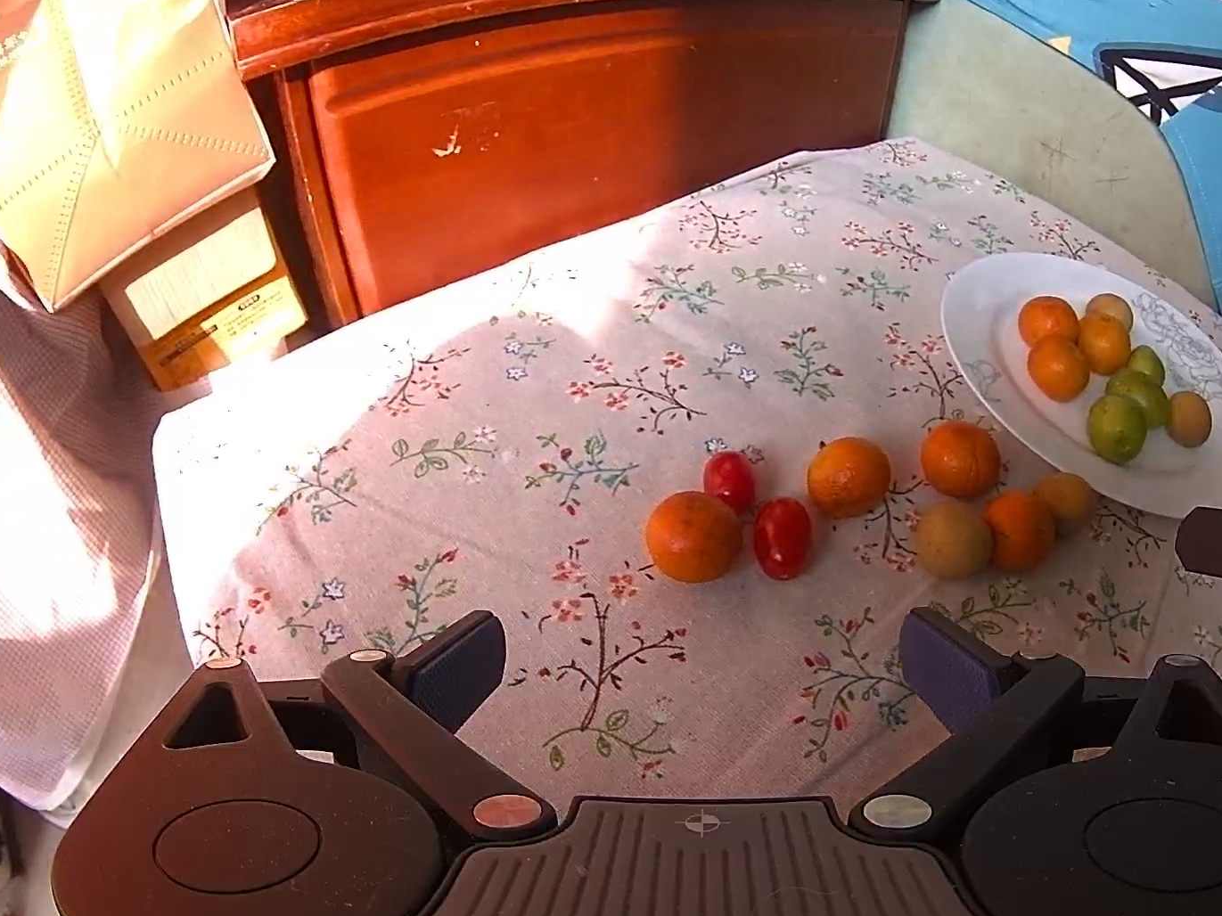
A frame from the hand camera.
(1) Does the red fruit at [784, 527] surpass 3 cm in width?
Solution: no
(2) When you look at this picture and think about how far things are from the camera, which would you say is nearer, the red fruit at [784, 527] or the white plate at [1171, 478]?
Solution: the red fruit
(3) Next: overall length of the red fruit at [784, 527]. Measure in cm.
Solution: approximately 2.8 cm
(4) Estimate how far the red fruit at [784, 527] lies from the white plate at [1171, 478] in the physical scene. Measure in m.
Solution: approximately 0.198 m
